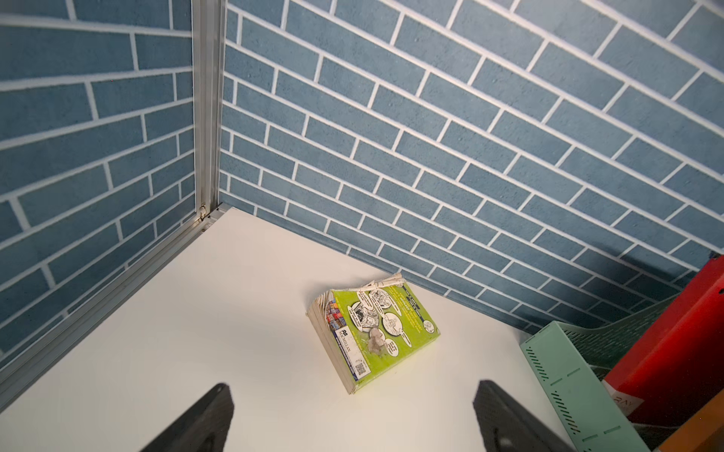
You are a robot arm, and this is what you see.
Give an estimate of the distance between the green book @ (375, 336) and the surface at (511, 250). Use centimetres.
The vector from the green book @ (375, 336) to the surface at (511, 250) has a length of 32.4 cm.
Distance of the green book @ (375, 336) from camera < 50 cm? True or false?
true
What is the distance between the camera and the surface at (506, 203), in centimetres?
Seen from the camera, the surface at (506, 203) lies at a depth of 44.4 cm.
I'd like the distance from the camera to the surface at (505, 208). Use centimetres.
The estimated depth of the surface at (505, 208) from the camera is 44.9 cm.
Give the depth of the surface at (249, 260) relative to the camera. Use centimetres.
The surface at (249, 260) has a depth from the camera of 42.7 cm.
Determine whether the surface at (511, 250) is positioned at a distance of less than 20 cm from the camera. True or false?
false
